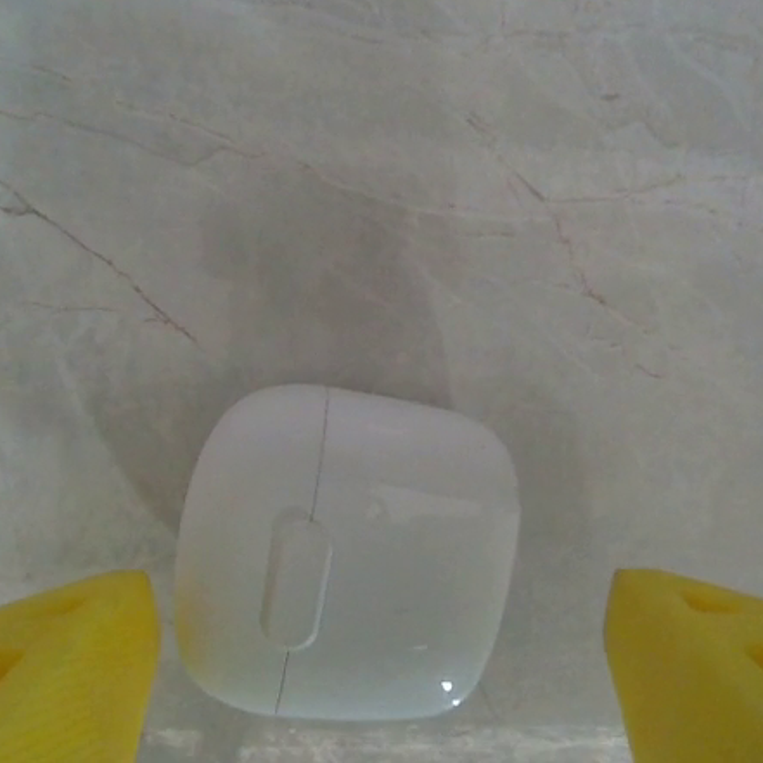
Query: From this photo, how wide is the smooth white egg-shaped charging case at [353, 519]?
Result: 1.7 inches
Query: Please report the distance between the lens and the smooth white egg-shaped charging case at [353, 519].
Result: 3.2 inches
